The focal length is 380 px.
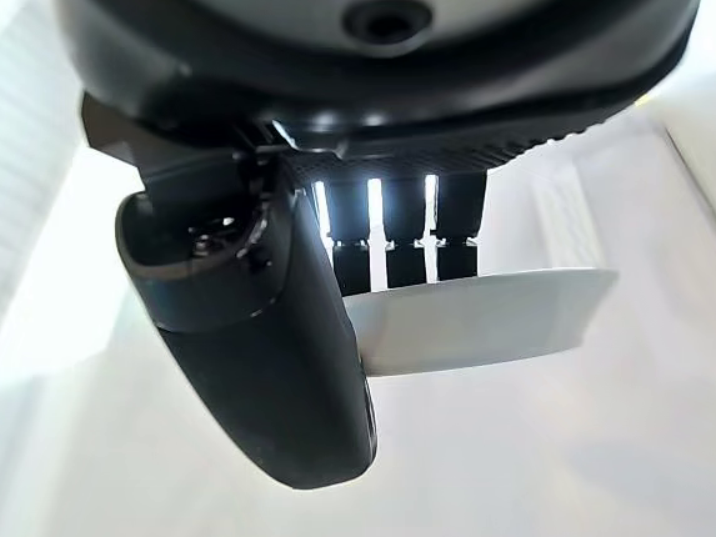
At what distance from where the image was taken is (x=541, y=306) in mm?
113

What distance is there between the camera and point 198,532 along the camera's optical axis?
59.5cm

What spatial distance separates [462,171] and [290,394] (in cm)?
6.0

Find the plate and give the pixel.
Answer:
(489,322)

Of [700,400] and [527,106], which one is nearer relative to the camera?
[527,106]

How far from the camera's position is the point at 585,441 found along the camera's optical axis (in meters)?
0.484

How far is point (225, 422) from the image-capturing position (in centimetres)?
6.9

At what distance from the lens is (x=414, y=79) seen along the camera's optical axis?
0.049 metres

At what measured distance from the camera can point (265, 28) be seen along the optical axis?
4.5 centimetres

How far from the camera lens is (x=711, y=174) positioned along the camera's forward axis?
53.5 centimetres

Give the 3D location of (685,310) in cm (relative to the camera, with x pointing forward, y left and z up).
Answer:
(48.9, -42.0, -5.4)

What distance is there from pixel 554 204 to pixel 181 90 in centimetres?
68.5

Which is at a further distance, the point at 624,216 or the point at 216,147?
the point at 624,216

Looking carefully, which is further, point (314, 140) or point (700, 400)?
point (700, 400)

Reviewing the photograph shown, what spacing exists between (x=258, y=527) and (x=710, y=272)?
73.2 cm

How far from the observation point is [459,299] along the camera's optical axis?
0.102 meters

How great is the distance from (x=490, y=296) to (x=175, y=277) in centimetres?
8.1

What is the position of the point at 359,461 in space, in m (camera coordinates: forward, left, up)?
(0.082, 0.000, -0.043)
